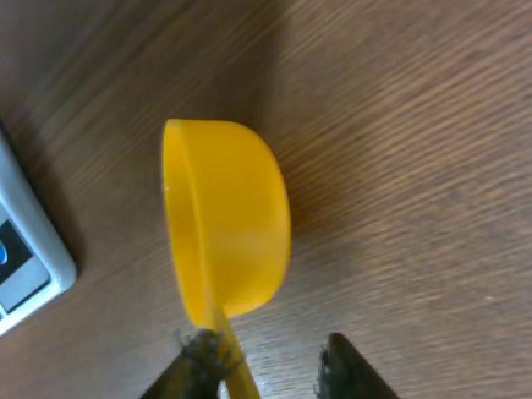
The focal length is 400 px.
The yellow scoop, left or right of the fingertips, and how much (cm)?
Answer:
1.4 cm to the left
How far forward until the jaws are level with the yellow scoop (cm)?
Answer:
3.1 cm
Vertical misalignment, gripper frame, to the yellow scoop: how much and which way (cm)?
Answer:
2.8 cm up
